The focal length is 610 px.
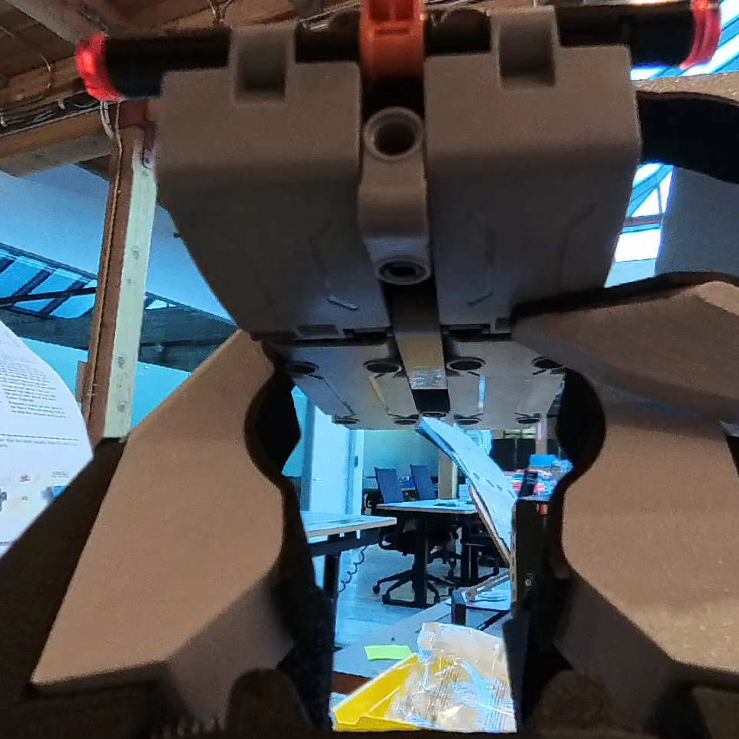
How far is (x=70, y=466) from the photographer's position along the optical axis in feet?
1.936

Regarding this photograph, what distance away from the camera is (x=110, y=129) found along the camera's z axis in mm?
3579

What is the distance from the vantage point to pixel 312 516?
3872 mm

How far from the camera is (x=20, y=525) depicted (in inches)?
20.83

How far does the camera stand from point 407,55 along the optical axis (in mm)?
73

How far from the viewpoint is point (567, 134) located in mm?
66

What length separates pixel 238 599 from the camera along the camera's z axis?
2.79 inches

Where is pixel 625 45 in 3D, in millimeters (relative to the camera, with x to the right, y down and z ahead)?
(31, -39, 70)

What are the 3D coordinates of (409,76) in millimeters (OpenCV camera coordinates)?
(6, -36, 75)

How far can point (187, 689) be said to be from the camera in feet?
0.222

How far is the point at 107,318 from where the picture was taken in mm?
3408
